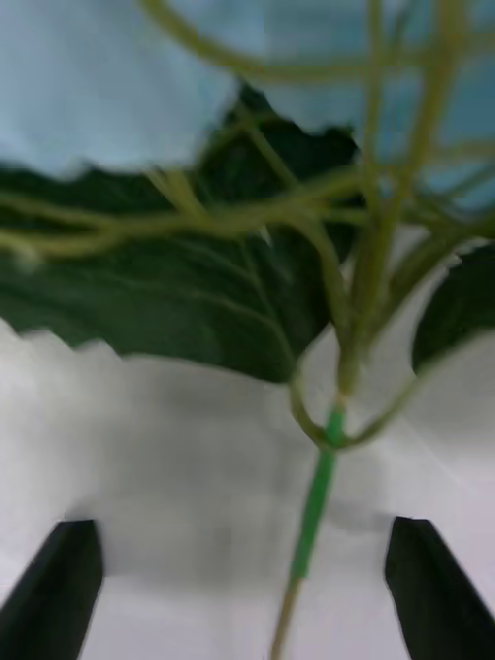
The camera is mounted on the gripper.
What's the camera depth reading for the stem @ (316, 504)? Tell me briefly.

10.7 centimeters, roughly.

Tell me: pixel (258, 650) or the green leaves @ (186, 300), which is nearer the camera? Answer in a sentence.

The nearer one is the green leaves @ (186, 300).

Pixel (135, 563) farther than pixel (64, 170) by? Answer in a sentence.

Depth difference is 2.2 centimeters.

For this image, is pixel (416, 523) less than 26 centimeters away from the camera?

yes

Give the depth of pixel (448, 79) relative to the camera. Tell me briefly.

About 8.8 centimeters from the camera.

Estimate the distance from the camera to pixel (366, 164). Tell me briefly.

8.9 centimeters, roughly.

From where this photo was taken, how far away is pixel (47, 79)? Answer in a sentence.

It's roughly 7.8 centimeters from the lens.

